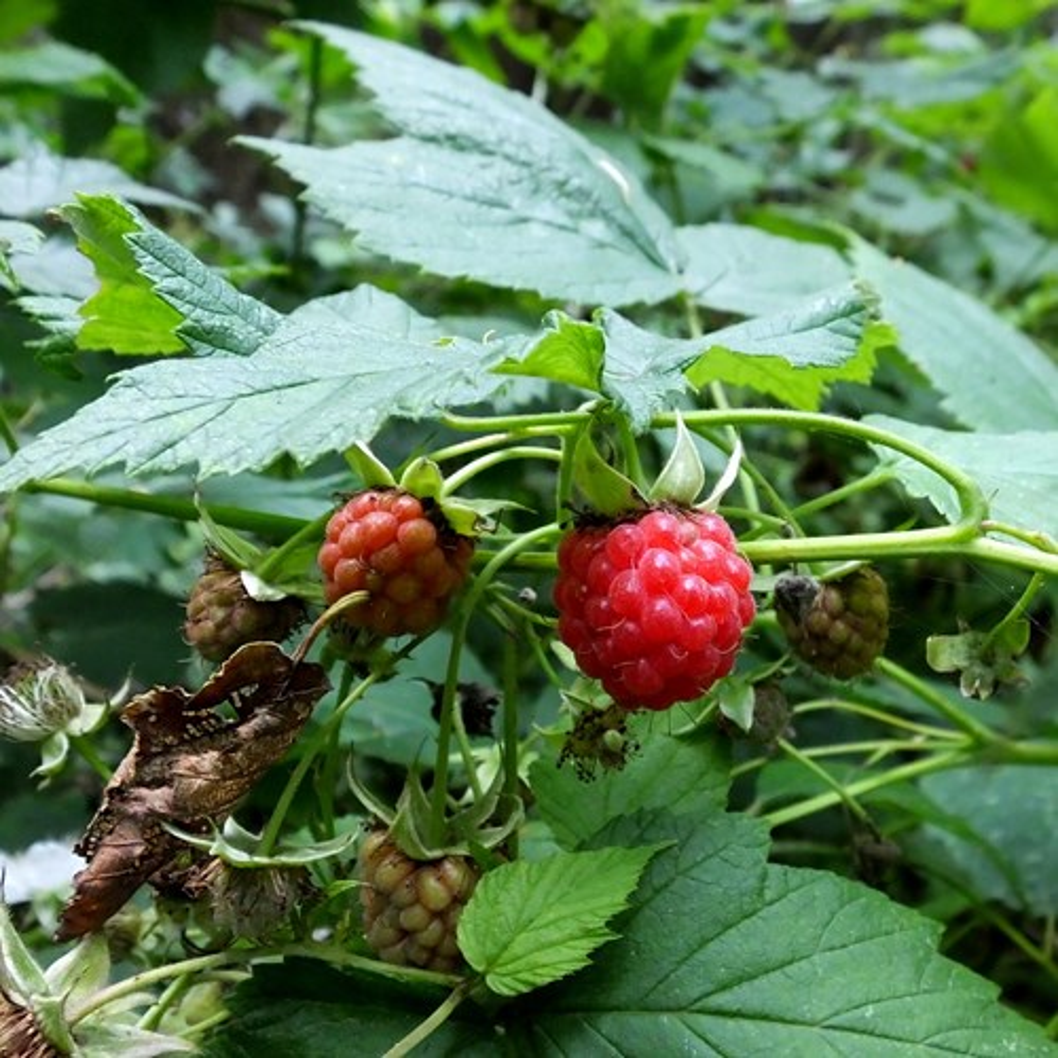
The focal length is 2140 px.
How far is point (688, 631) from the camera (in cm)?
17.1
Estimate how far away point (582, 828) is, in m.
0.202
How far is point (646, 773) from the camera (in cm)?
20.6
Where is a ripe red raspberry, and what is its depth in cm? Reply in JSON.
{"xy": [654, 604], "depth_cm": 17.1}
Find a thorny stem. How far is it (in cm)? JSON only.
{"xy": [250, 957], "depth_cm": 18.3}
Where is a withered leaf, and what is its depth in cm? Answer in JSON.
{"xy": [187, 771], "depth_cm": 17.5}
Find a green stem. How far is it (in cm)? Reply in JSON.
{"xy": [455, 661], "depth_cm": 18.5}
